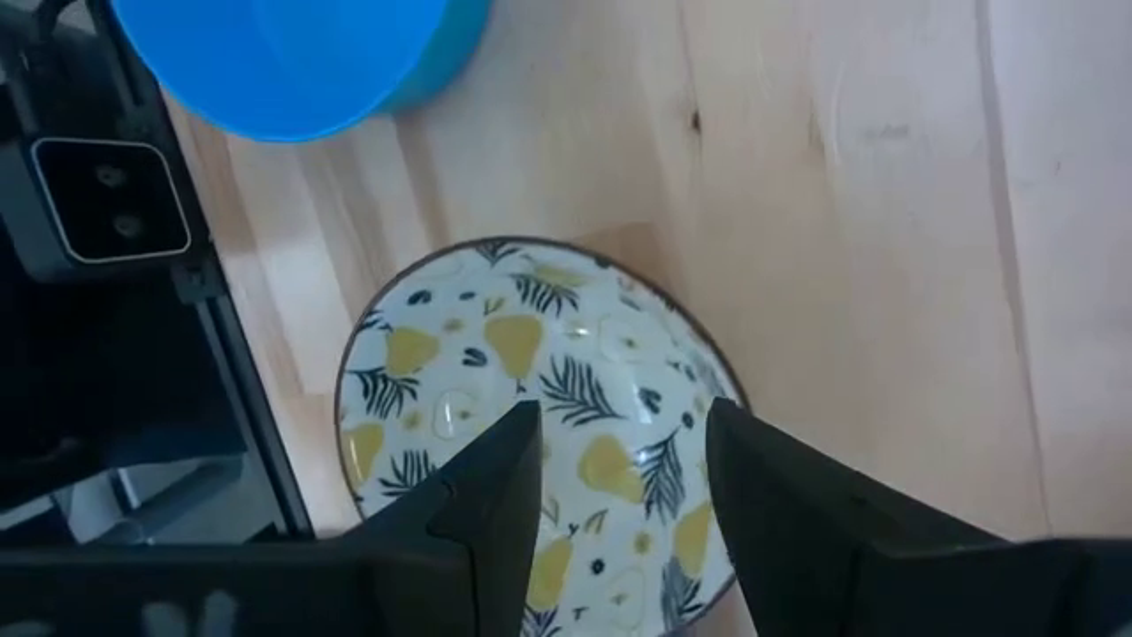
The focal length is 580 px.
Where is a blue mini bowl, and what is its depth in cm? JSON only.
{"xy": [285, 68], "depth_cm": 20.1}
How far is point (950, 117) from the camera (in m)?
0.155
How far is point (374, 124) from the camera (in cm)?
20.2
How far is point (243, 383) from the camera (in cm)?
25.3
